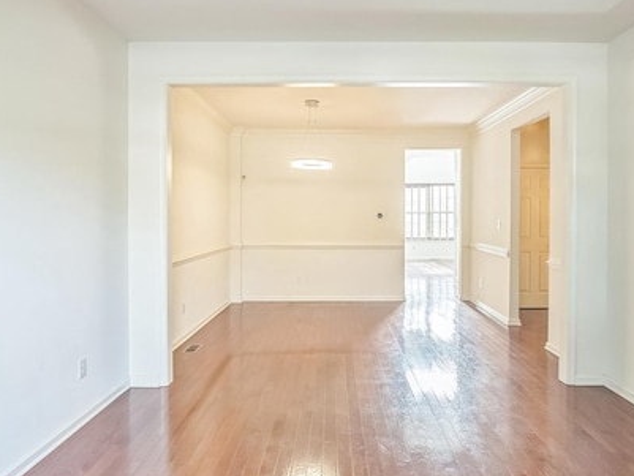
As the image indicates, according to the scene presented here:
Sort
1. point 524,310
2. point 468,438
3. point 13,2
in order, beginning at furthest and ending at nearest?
point 524,310, point 468,438, point 13,2

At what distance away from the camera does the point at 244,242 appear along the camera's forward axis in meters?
6.90

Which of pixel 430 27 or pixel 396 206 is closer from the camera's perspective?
pixel 430 27

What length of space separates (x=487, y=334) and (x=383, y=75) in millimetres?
3140

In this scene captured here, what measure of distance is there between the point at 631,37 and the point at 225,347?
4321 mm

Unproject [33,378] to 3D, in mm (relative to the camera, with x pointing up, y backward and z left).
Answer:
(-731, -2437, 1474)

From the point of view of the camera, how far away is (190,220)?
198 inches

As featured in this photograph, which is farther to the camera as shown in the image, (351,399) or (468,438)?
(351,399)

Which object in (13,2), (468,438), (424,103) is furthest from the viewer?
(424,103)

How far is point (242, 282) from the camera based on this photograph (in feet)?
22.7

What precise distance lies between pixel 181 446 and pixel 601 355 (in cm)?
308

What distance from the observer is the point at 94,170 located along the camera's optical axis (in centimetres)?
297

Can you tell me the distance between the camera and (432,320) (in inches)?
221

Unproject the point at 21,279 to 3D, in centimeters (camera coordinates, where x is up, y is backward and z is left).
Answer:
(-20, -232, 148)

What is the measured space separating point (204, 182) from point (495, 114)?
147 inches

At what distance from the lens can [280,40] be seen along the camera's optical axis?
10.9 feet

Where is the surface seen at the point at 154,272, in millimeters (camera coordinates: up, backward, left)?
(-261, -3511, 1244)

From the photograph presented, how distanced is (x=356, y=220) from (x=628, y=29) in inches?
172

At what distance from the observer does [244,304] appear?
675 centimetres

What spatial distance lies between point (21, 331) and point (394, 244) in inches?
208

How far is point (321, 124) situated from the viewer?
20.7 feet

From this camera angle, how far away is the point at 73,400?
110 inches

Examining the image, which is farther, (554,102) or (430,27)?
(554,102)
